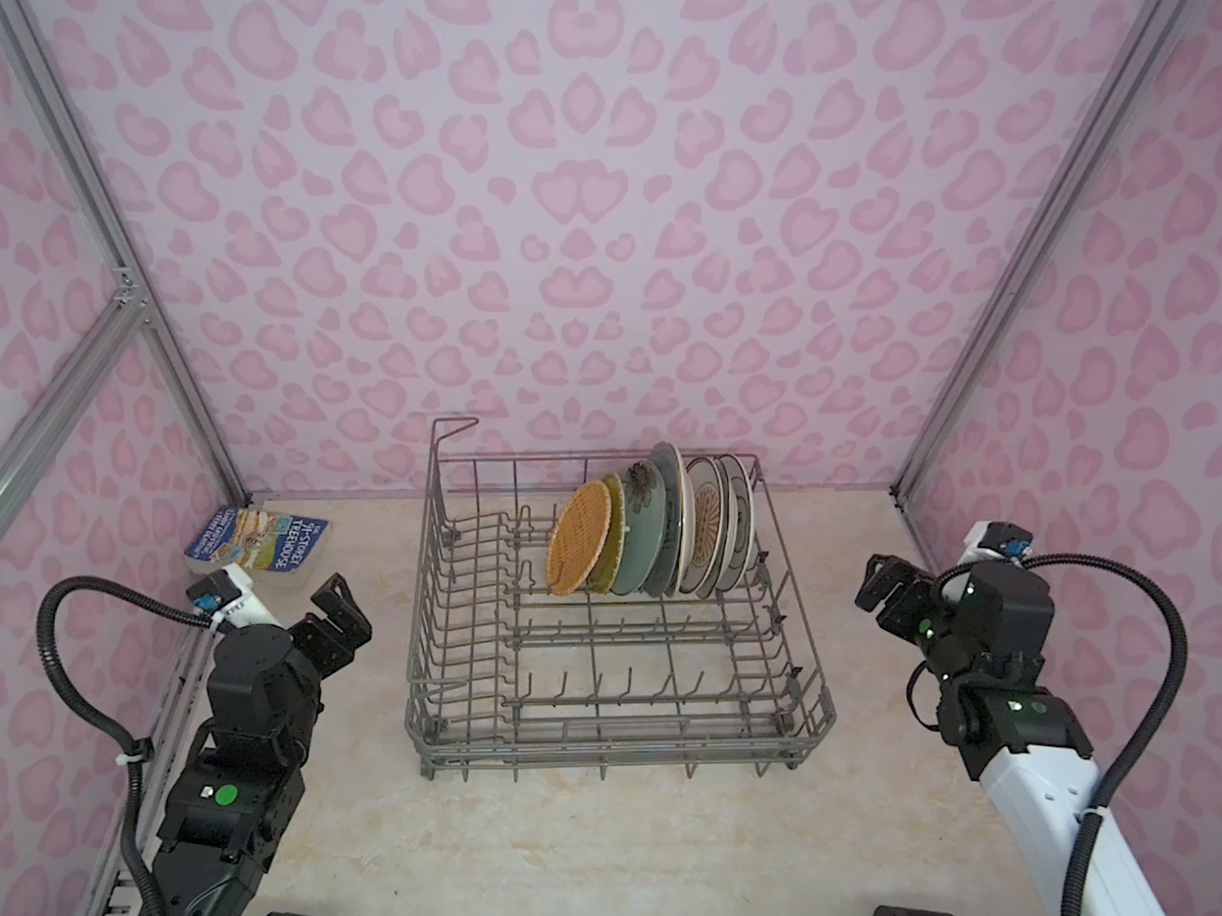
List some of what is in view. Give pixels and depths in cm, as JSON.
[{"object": "grey metal frame post", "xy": [141, 289], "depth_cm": 93.0}, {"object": "colourful book", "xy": [256, 541], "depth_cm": 113.1}]
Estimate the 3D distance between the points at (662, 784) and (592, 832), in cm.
11.1
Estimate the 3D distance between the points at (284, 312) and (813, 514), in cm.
90.6
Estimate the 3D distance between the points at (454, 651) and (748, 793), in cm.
43.1
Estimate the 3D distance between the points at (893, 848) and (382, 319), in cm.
96.8
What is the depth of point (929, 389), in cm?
111.3
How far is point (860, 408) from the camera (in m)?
1.138
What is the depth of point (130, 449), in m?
0.969
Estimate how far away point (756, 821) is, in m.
0.867
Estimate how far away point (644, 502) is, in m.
1.016
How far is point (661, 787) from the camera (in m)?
0.900
